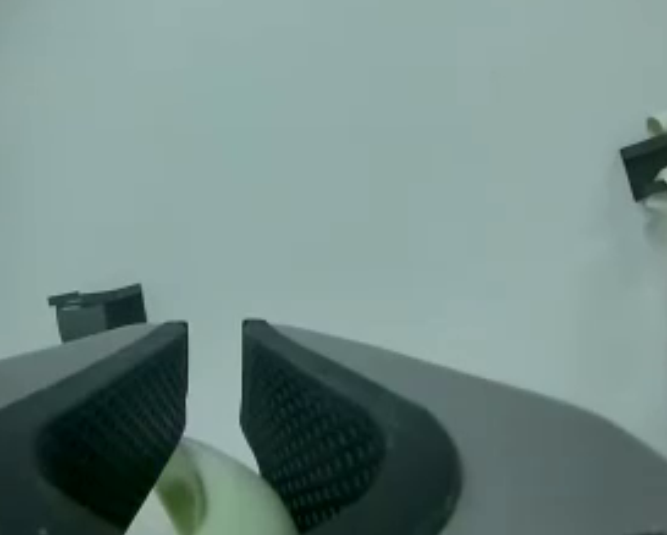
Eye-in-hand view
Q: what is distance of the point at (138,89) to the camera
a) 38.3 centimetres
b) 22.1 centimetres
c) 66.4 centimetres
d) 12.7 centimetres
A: c)
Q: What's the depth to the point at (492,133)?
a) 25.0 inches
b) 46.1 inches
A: a)
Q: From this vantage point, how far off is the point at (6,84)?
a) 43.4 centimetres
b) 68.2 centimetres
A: b)
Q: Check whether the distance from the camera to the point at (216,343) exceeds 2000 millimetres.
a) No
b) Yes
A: a)
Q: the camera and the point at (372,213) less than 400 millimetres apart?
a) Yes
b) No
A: b)
